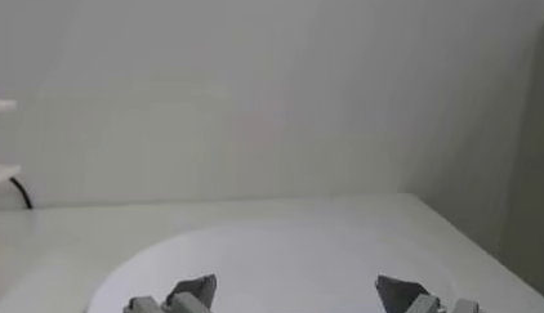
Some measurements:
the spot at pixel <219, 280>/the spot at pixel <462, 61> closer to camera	The spot at pixel <219, 280>.
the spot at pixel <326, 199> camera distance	27 inches.
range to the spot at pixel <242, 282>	17 inches.
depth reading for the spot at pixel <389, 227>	22 inches.
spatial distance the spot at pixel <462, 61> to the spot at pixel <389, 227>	12 inches.
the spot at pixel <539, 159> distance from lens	29 inches.
